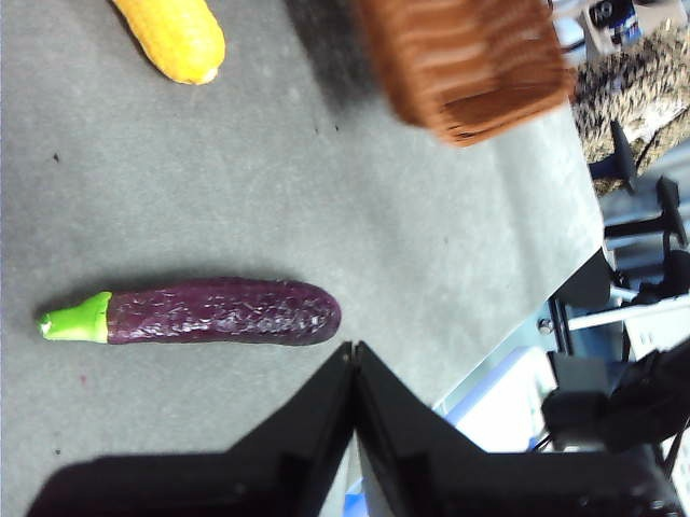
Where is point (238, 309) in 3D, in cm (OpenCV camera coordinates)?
(-6.2, 2.7, 26.5)

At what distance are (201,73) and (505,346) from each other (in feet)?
1.383

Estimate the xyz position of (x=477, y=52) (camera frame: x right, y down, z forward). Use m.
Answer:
(0.116, -0.194, 0.459)

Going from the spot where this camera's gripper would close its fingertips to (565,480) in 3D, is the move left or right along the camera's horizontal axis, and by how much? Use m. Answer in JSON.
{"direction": "right", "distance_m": 0.023}

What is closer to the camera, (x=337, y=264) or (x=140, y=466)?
(x=140, y=466)

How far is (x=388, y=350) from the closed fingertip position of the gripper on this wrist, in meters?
0.273

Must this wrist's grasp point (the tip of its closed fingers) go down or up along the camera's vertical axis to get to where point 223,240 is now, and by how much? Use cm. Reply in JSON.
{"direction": "up", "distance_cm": 3.8}

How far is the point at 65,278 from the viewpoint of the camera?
24.0cm

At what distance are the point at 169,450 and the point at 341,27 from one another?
36.5cm

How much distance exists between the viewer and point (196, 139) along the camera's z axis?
12.12 inches

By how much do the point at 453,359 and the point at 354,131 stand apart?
229 mm

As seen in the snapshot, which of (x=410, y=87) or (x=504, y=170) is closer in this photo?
(x=410, y=87)

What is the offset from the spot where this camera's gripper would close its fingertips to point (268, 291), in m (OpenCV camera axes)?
(-0.049, -0.008, 0.152)

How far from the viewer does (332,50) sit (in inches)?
16.58

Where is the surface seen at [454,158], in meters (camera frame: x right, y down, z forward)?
(0.111, -0.110, 0.537)

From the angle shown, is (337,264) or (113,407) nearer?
(113,407)

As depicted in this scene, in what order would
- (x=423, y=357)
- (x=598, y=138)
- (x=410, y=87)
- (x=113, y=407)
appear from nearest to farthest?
1. (x=113, y=407)
2. (x=410, y=87)
3. (x=423, y=357)
4. (x=598, y=138)

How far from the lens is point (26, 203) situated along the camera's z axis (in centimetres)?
23.4

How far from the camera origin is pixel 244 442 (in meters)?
0.083

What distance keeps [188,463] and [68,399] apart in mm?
214

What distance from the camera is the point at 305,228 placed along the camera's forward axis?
359 millimetres

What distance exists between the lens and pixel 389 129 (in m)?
0.460

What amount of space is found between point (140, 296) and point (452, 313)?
0.312 meters

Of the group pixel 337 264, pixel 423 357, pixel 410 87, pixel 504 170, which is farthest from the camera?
pixel 504 170

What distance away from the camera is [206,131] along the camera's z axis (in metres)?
0.314

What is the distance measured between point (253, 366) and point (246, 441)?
23.1cm

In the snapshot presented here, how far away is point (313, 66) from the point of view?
1.311 feet
